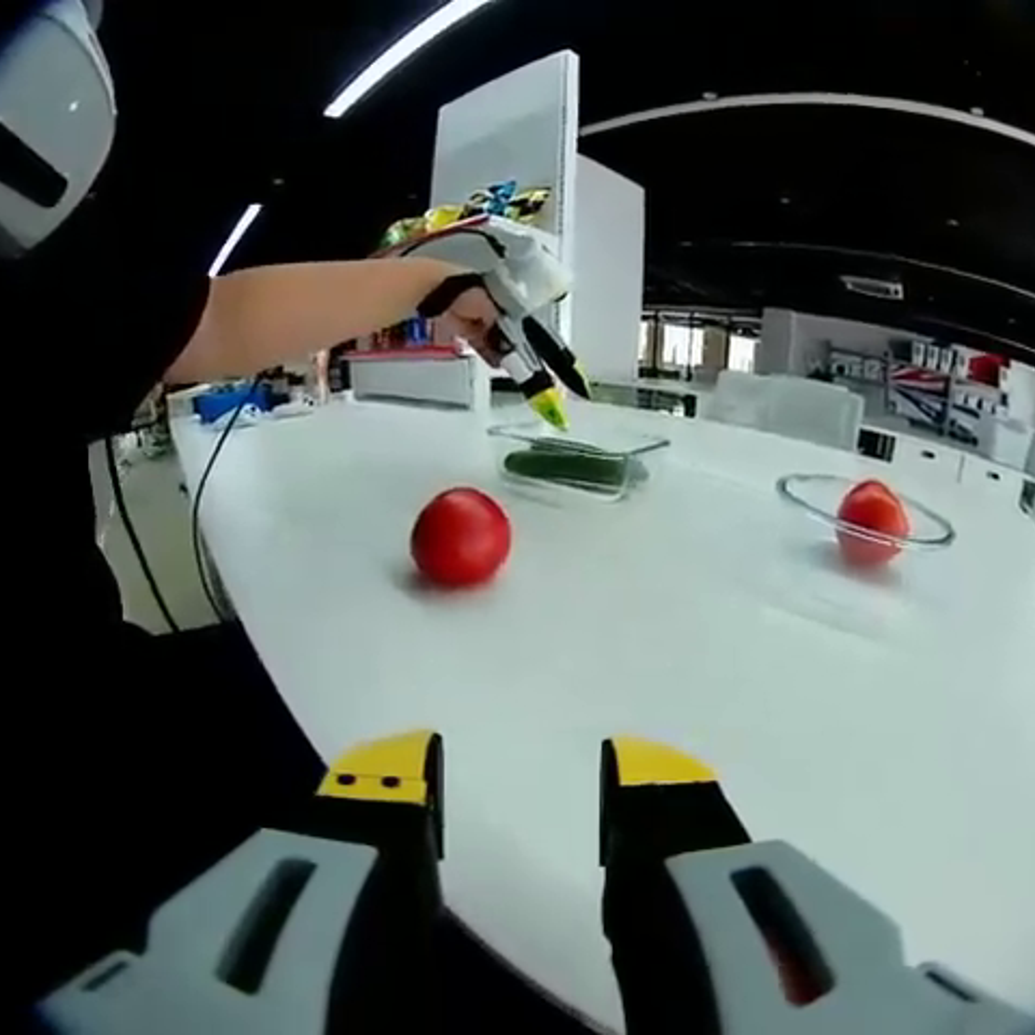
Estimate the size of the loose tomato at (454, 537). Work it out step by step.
True span: about 7.0 cm
Edges: (410, 537), (512, 537)
Span in pixels = 512 - 410 = 102 px
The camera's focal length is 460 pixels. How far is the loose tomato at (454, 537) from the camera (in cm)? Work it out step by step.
Distance from the camera = focal length * true span / span in pixels = 460 * 7.0 / 102 = 31.6 cm
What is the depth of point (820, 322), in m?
4.72
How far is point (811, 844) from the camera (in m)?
0.12
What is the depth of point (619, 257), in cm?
326.0
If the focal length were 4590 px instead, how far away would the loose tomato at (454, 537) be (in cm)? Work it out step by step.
Distance from the camera = focal length * true span / span in pixels = 4590 * 7.0 / 102 = 315.0 cm
